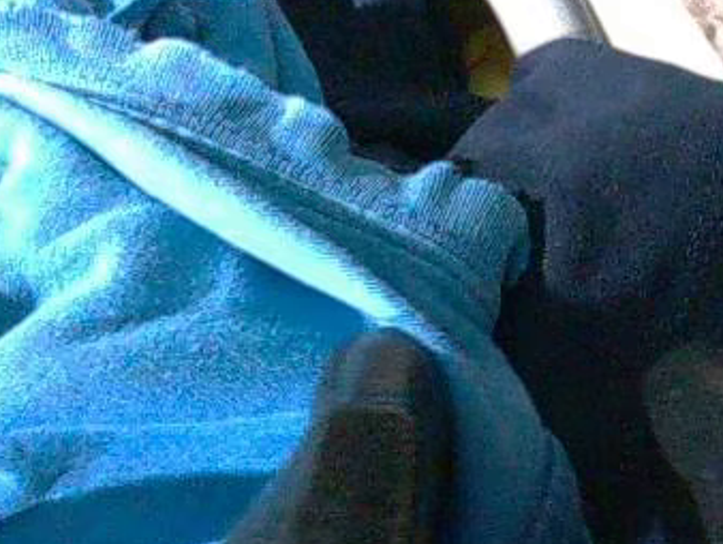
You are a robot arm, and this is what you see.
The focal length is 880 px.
[request] What's the camera depth reading for the dark navy cloth at pixel (655,228)? Reply in plain English.
[reply] I'd estimate 12.7 centimeters.
[request] How far into the scene is the spot at (662,476), counting from the camera? Reply in plain English.
[reply] Looks like 8.0 centimeters.
[request] The spot at (105,378) is how far from the camera? Reply in plain English.
[reply] About 11.1 centimeters from the camera.
[request] How far is the spot at (362,326) from me, looking through this camera? Reply in plain English.
[reply] I'd say 11.2 centimeters.
[request] Is the spot at (262,16) or the spot at (1,504) the nearer one? Reply in plain English.
[reply] The closer one is the spot at (1,504).
[request] Straight-line distance, the dark navy cloth at pixel (655,228) to the spot at (105,378)? Reply in plain English.
[reply] Around 8.0 centimeters.
